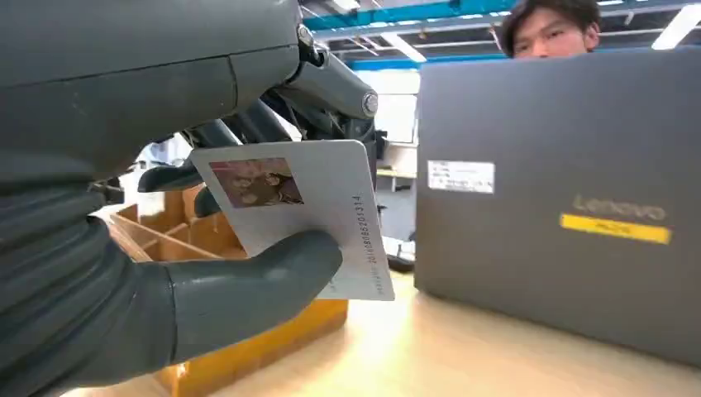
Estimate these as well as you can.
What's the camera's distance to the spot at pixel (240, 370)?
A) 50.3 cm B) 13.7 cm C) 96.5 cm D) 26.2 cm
D) 26.2 cm
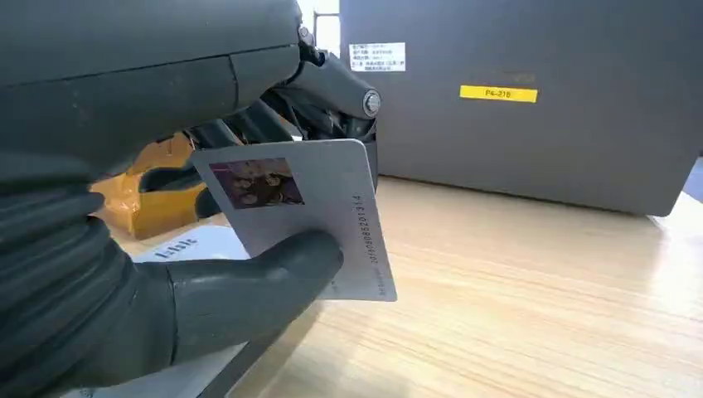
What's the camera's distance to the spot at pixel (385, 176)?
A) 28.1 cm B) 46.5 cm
B) 46.5 cm
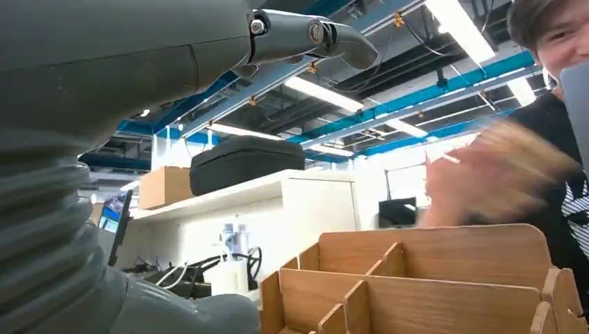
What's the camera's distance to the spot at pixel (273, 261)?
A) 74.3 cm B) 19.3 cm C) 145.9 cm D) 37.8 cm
A) 74.3 cm
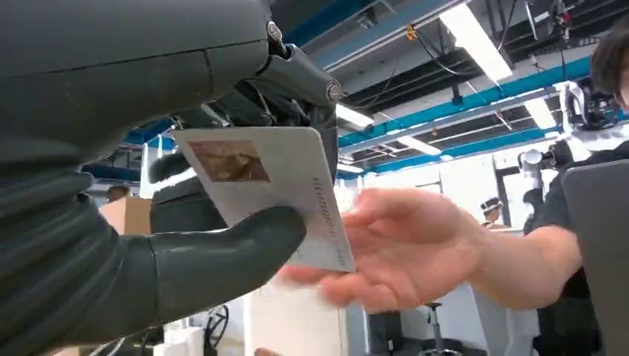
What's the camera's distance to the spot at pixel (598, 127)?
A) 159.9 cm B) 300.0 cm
A) 159.9 cm
